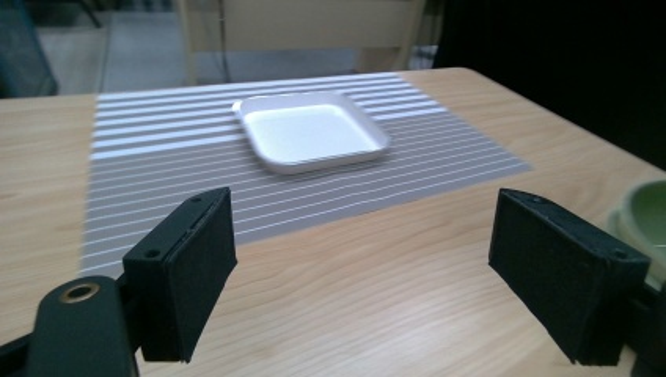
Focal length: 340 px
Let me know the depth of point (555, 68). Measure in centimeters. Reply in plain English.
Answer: Looking through the camera, point (555, 68) is about 101.9 centimeters away.
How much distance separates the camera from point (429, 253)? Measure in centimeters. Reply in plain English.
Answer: The estimated depth of point (429, 253) from the camera is 28.2 centimeters.
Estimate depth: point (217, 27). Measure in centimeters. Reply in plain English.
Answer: Looking through the camera, point (217, 27) is about 143.2 centimeters away.
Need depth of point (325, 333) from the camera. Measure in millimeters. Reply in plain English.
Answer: Relative to the camera, point (325, 333) sits at a depth of 220 millimeters.
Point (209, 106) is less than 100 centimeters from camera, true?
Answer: Yes.
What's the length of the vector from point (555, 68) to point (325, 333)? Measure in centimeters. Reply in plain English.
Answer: The vector from point (555, 68) to point (325, 333) has a length of 114.1 centimeters.
